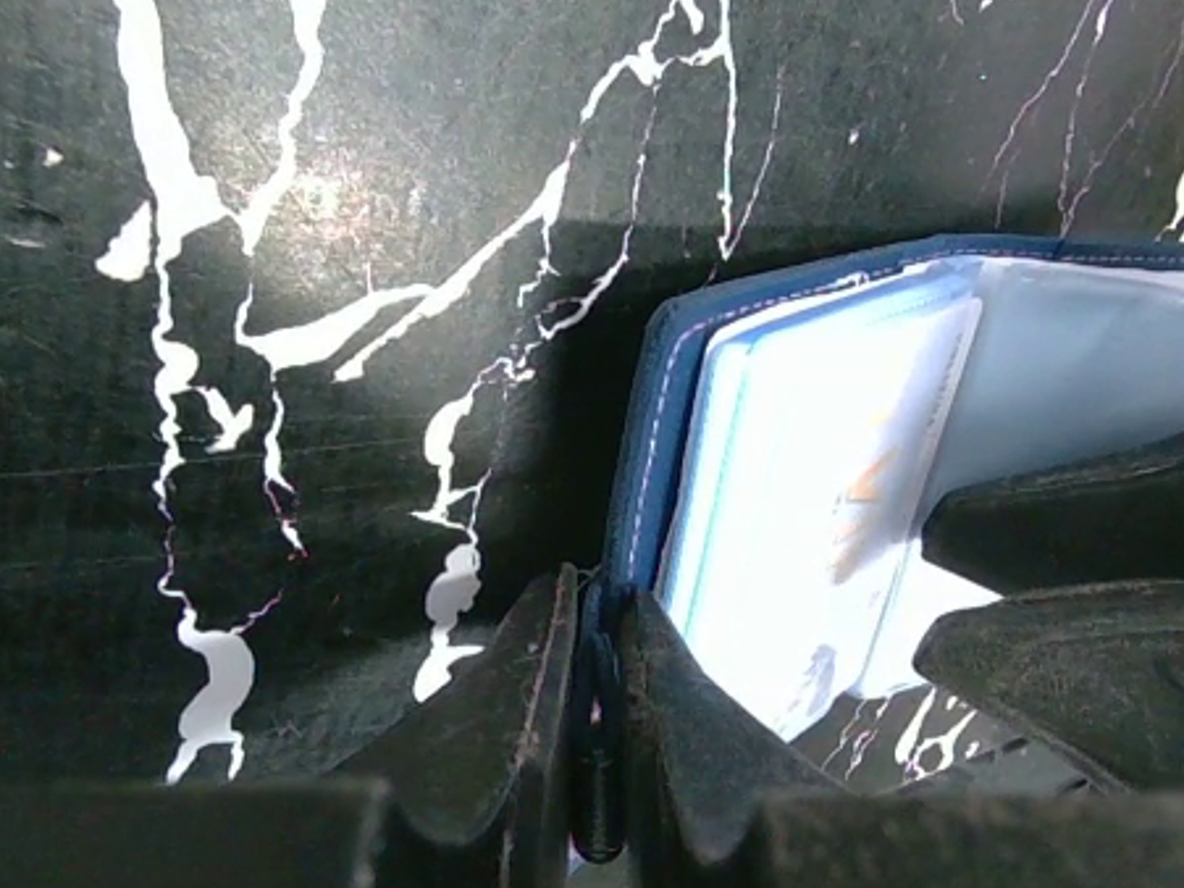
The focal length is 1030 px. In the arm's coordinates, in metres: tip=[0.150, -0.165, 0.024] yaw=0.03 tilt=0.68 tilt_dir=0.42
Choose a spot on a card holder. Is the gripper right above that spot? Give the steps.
Card holder: pixel (841, 466)
Where the gripper would land: (555, 562)
Gap right in the image ≈ 0.045 m
Gap up in the image ≈ 0.008 m
Image right, in the arm's axes = (cos(yaw), sin(yaw)) = (cos(0.03), sin(0.03)) = (1.000, 0.030)
Image up, in the arm's axes = (-sin(yaw), cos(yaw)) = (-0.030, 1.000)
Move = gap right · image right + gap up · image up = 0.045 · (1.000, 0.030) + 0.008 · (-0.030, 1.000) = (0.045, 0.009) m
Goal = tip + move = (0.150, -0.165) + (0.045, 0.009) = (0.195, -0.156) m
Distance to move = √(0.045² + 0.009²) = 0.046 m
Lined up (within 0.02 m)? 0.046 ≥ 0.02, so no
